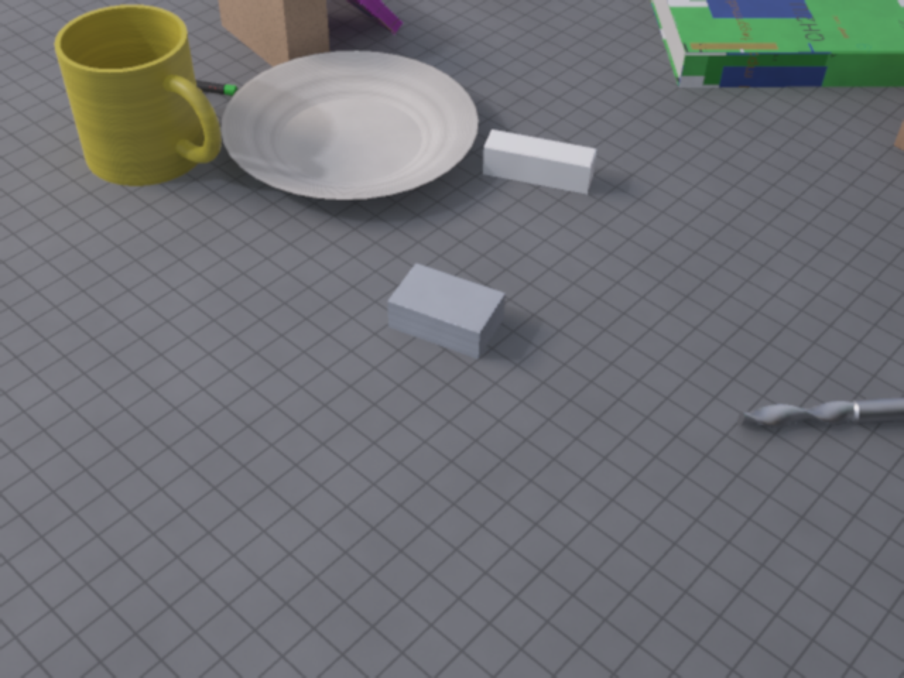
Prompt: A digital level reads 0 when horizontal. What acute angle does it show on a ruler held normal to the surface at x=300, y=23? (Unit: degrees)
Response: 0

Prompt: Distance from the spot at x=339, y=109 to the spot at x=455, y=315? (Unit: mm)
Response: 229

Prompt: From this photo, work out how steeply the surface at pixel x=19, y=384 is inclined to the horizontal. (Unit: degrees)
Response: 0

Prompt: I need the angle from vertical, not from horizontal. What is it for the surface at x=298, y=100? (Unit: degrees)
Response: 64

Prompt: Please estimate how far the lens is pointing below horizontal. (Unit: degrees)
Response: 46

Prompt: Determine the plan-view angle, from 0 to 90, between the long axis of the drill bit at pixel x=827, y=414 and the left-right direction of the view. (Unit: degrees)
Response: 5

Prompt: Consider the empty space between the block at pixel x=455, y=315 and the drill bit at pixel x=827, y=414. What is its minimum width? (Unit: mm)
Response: 137

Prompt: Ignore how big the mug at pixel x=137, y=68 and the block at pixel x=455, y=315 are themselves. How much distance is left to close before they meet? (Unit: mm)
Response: 147

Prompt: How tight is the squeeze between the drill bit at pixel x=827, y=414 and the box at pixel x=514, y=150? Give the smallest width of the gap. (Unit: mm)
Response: 193

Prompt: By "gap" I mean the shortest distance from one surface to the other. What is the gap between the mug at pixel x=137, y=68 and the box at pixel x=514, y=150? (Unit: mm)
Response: 161

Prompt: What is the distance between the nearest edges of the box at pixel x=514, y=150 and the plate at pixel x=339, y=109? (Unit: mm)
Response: 9

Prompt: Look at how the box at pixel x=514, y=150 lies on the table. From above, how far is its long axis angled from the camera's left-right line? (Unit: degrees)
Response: 16

